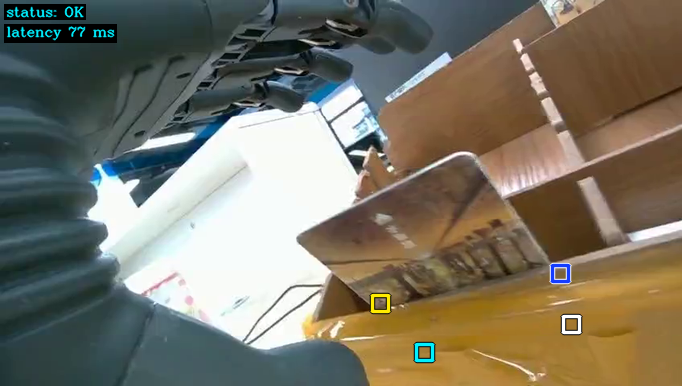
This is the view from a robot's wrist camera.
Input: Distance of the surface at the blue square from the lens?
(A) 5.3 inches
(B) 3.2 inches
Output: B
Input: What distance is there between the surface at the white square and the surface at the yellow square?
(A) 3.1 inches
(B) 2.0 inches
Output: B
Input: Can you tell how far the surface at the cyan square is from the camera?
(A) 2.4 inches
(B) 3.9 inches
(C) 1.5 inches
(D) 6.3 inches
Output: B
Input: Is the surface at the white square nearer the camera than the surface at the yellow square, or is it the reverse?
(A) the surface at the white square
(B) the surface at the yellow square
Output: A
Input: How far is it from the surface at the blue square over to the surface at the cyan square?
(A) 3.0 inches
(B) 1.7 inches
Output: B
